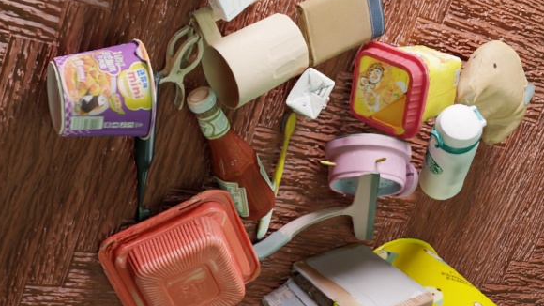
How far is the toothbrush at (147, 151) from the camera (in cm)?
102.5
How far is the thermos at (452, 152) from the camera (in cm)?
120.6
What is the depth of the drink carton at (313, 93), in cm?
107.3
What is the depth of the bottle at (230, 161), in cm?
107.7
